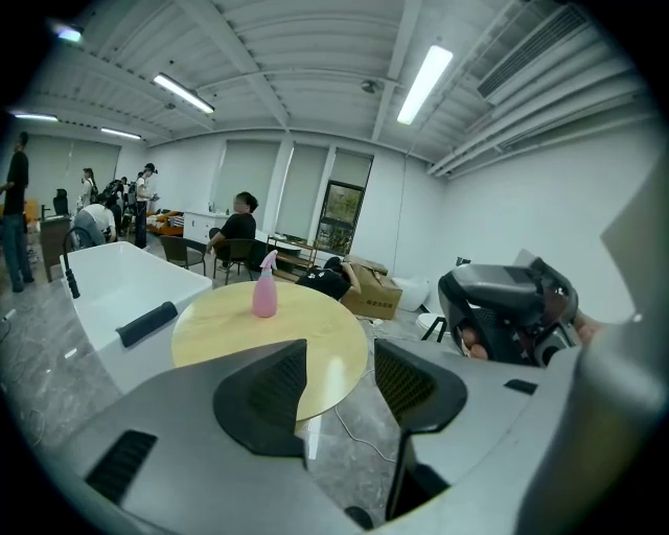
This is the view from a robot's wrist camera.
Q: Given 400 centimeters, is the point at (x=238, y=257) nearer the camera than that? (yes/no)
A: yes
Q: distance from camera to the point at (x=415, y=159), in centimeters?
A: 247.1 centimeters
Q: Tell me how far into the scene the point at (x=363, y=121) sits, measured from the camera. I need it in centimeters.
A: 198.3 centimeters
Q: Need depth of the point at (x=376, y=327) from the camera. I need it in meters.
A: 1.745 meters
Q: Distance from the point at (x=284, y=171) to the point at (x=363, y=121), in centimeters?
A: 168.1 centimeters
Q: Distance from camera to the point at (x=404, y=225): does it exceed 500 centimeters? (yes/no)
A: no
